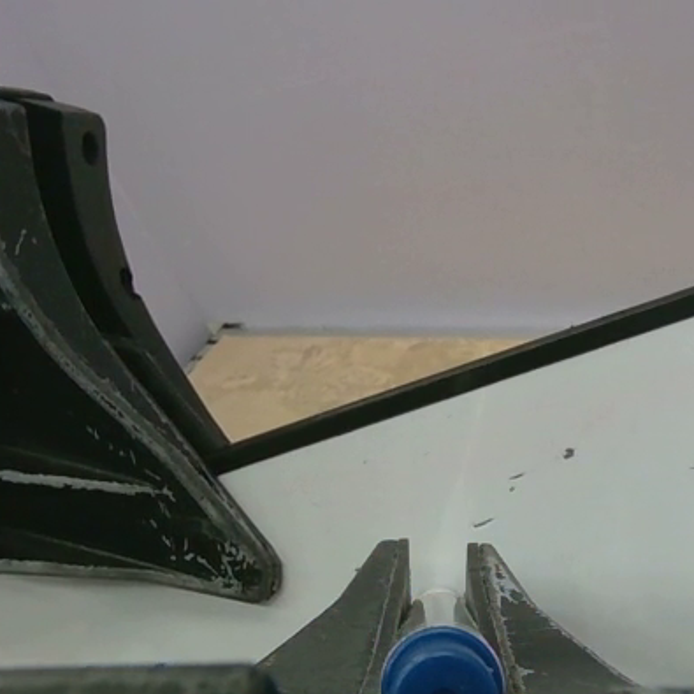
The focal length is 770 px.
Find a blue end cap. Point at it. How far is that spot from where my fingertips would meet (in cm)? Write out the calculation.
Where the fingertips would meet: pixel (442, 567), depth ≈ 14.8 cm
Blue end cap: pixel (440, 677), depth ≈ 8.1 cm
Ahead = object depth - fingertip depth = 8.1 - 14.8 = -6.7 cm
Right of the fingertips ≈ 0.1 cm
Down from the fingertips ≈ 0.0 cm
Straight-line distance = √(ahead² + right² + down²) = √((-6.7)² + 0.1² + 0.0²) = 6.7 cm
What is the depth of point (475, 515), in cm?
18.0
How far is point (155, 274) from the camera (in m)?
0.861
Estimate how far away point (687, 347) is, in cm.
16.7
